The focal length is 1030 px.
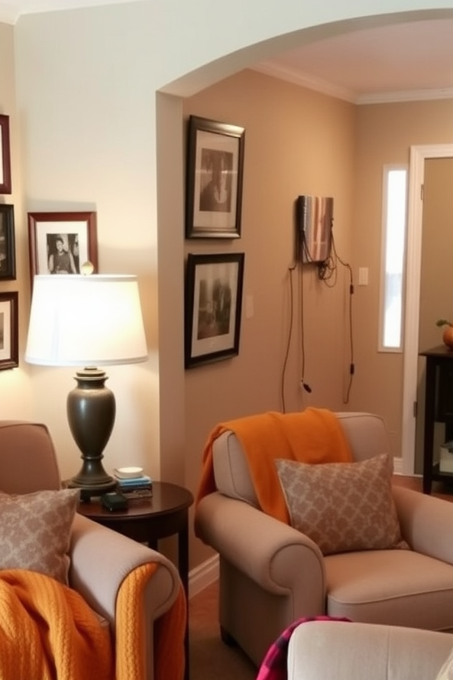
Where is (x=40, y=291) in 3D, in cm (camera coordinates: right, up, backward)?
(-60, 16, -332)

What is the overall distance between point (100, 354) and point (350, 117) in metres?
3.34

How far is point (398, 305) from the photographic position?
20.5 ft

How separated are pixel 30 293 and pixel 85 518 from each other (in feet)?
3.70

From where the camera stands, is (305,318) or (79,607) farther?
(305,318)

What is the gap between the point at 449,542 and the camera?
10.9ft

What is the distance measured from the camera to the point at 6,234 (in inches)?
147

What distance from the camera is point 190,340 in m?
4.19

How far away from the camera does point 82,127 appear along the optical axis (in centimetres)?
372

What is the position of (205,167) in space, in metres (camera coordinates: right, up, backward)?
(-0.08, 0.70, -4.25)

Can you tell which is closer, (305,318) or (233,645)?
(233,645)

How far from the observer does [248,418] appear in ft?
11.8

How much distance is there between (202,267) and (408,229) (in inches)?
88.5

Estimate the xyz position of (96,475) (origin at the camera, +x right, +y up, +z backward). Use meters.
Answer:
(-0.44, -0.45, -3.41)

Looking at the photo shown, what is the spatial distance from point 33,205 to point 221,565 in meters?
1.49

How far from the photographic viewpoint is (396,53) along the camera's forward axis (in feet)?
15.6

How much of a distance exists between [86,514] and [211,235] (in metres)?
1.53

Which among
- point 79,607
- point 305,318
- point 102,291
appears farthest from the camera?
point 305,318

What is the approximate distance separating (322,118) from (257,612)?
10.2 ft

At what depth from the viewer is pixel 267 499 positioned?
3.42m

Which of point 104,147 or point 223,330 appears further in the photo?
point 223,330

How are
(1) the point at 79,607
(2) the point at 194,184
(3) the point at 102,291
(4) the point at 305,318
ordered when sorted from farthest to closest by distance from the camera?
(4) the point at 305,318, (2) the point at 194,184, (3) the point at 102,291, (1) the point at 79,607

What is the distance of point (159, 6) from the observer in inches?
139
